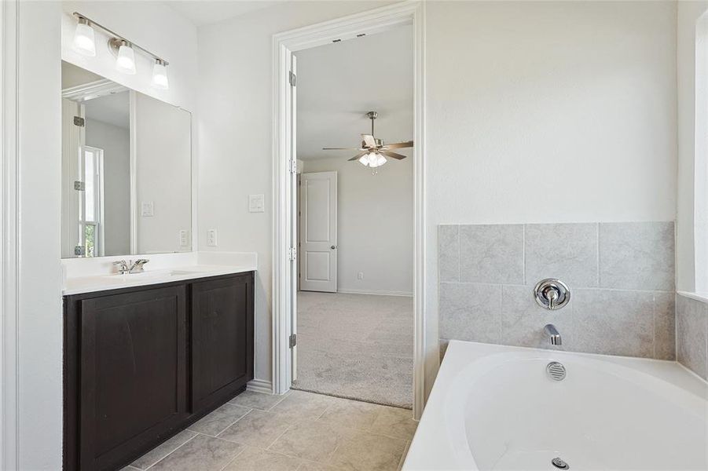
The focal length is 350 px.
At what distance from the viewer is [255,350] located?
2373 millimetres

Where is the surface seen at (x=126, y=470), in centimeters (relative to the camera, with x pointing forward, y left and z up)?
(152, 100, -103)

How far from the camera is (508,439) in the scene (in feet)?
4.68

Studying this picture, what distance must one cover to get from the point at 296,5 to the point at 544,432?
2.70 m

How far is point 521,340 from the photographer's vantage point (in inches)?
67.7

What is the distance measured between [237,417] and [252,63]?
88.2 inches

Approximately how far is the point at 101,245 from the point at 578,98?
8.44ft

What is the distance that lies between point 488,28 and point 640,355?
1.73 meters

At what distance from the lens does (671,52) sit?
59.6 inches

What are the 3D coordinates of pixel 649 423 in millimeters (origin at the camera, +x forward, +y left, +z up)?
(1262, -1074, -684)

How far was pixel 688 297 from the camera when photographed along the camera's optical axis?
1409mm

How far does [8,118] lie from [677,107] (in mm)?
2588

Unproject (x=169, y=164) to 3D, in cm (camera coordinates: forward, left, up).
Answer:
(236, 125, 48)

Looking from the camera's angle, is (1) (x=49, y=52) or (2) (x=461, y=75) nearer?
(1) (x=49, y=52)

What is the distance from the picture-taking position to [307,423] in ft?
6.31

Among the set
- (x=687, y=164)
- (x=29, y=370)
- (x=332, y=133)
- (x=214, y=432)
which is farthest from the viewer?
(x=332, y=133)

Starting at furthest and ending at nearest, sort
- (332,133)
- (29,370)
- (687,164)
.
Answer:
(332,133) > (687,164) > (29,370)

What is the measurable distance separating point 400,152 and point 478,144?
156 inches

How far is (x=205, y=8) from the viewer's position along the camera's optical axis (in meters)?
2.32

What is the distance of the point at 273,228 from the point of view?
90.0 inches

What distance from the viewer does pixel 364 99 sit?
3.80 metres

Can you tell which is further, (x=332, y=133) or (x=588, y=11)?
(x=332, y=133)
